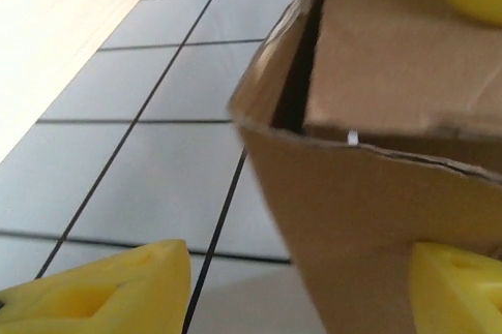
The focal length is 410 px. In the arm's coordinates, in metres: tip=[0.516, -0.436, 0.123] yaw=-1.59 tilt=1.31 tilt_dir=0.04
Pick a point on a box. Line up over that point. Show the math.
Box: at (351, 205)
Where the gripper would land: (299, 262)
Error right in the image ≈ 0.014 m
Error up in the image ≈ -0.002 m
Image right, in the arm's axes = (cos(yaw), sin(yaw)) = (cos(-1.59), sin(-1.59)) = (-0.019, -1.000)
Image up, in the arm's axes = (-sin(yaw), cos(yaw)) = (1.000, -0.019)
Move = error right * image right + error up * image up = 0.014 * (-0.019, -1.000) + (-0.002) * (1.000, -0.019) = (-0.002, -0.014) m
Goal = tip + move = (0.516, -0.436) + (-0.002, -0.014) = (0.514, -0.450) m
Length of the move = sqrt((-0.002)^2 + (-0.014)^2) = 0.014 m
Lined up already (within 0.02 m)? 0.014 < 0.02, so yes
